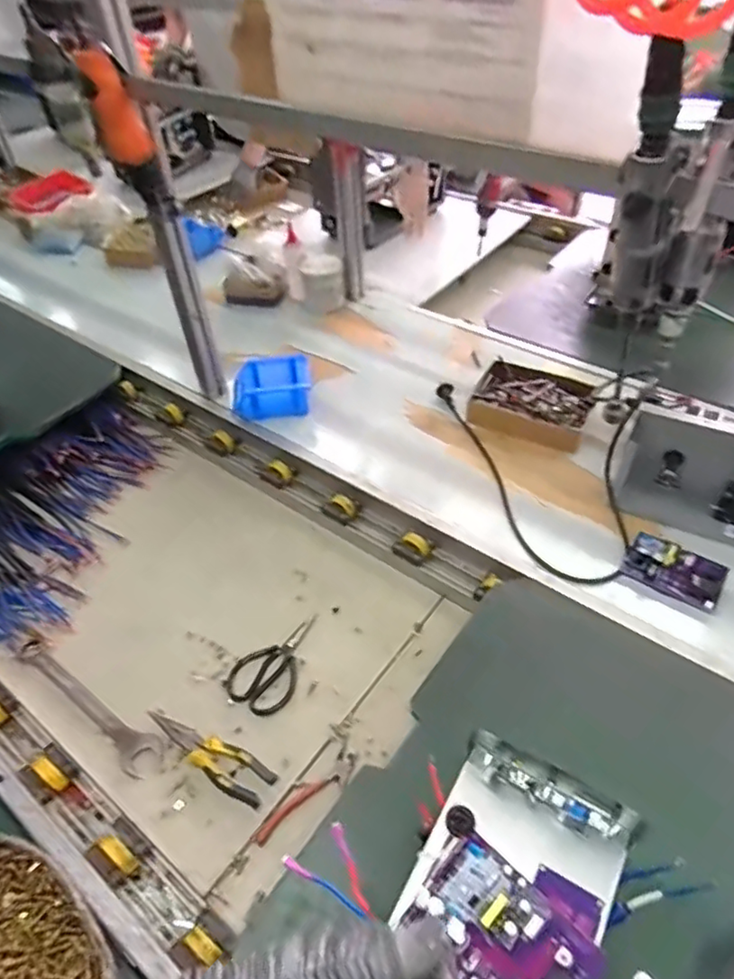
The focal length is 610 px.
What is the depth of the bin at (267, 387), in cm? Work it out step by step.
Opposite edges: (232, 386), (311, 386)
Real size across the line of sight: about 15.0 cm
Size in the image = 311 - 232 = 79 px
Distance = focal length * real size / size in the image = 610 * 15.0 / 79 = 115.8 cm
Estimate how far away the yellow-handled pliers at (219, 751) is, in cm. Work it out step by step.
Opposite edges: (157, 711), (271, 786)
Real size across the line of sight: about 17.7 cm
Size in the image = sqrt((271 - 157)^2 + (786 - 711)^2) = 136 px
Distance = focal length * real size / size in the image = 610 * 17.7 / 136 = 79.4 cm
